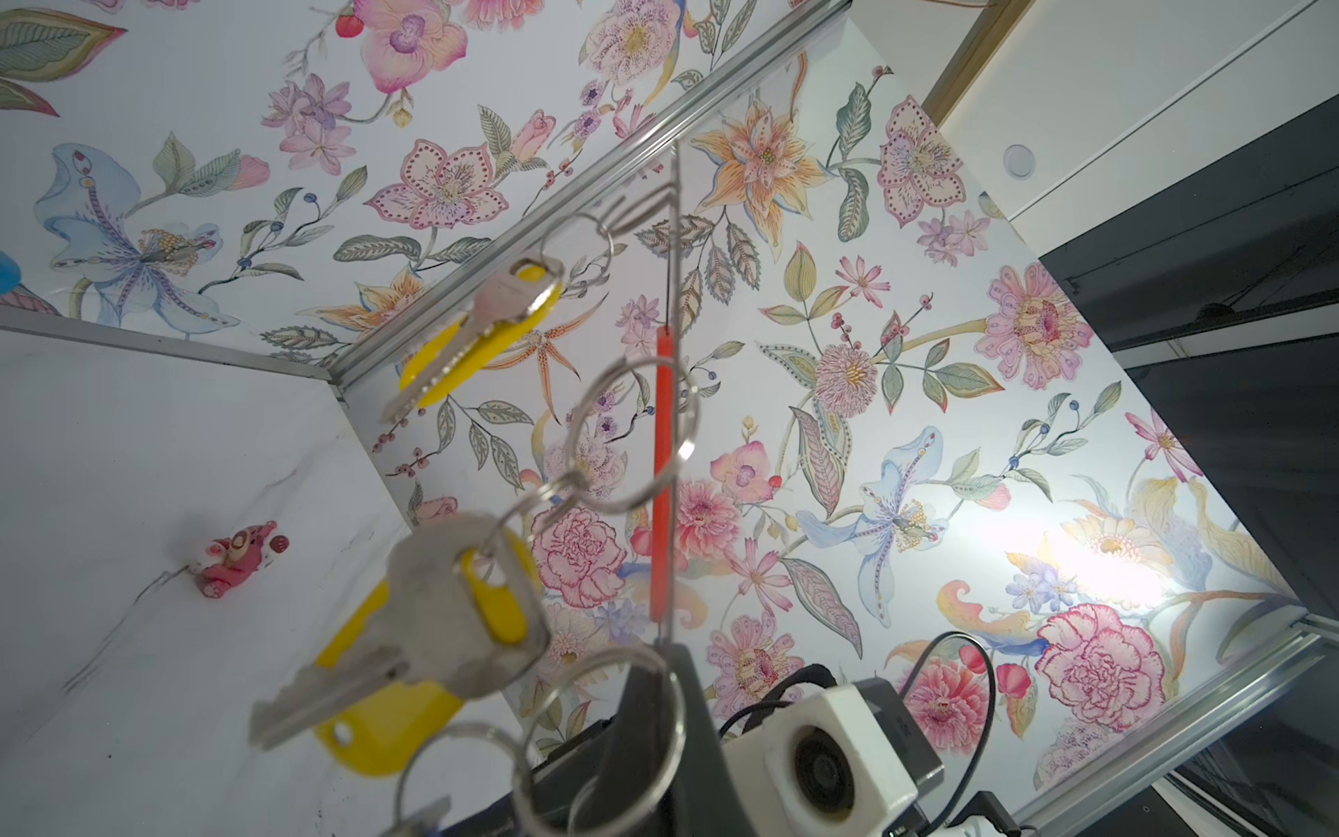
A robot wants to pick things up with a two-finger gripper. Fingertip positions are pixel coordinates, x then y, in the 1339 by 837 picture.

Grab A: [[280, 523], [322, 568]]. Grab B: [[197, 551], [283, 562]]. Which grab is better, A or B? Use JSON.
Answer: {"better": "B", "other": "misses"}

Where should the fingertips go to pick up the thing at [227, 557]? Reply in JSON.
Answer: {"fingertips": [[220, 528], [271, 576]]}

